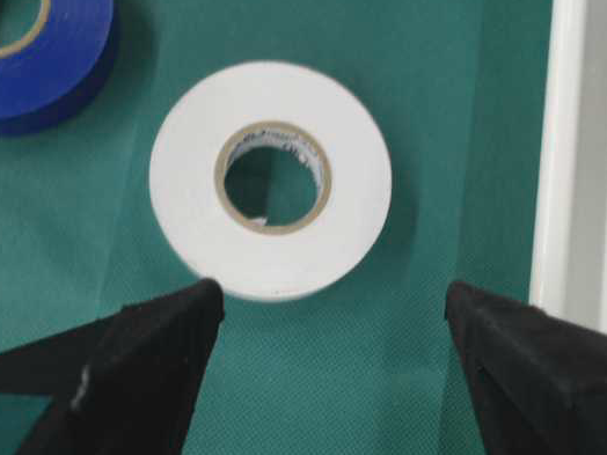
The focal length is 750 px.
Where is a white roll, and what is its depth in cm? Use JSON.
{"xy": [253, 105], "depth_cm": 23.9}
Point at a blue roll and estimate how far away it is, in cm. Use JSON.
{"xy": [42, 78], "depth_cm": 22.9}
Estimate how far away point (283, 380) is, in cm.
24.6
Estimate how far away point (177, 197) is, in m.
0.231
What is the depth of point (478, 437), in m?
0.253
